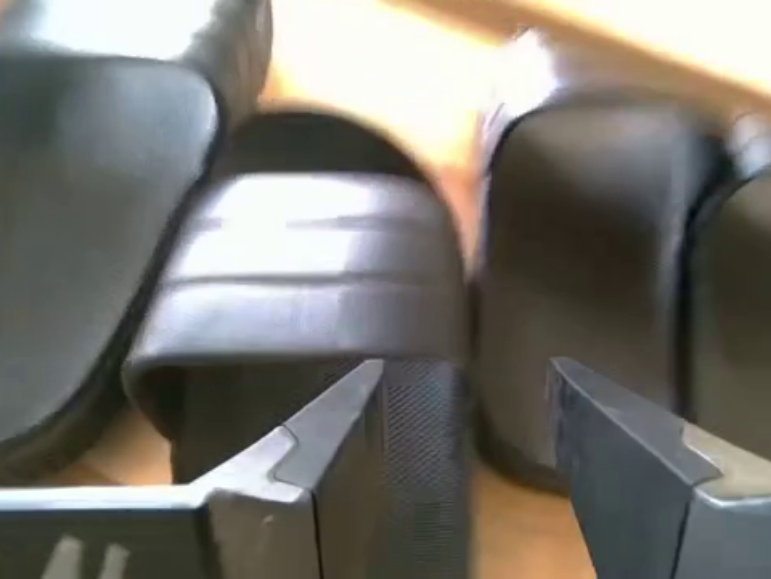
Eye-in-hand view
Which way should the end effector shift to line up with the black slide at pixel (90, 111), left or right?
left
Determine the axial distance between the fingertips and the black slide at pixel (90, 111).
11.9 cm
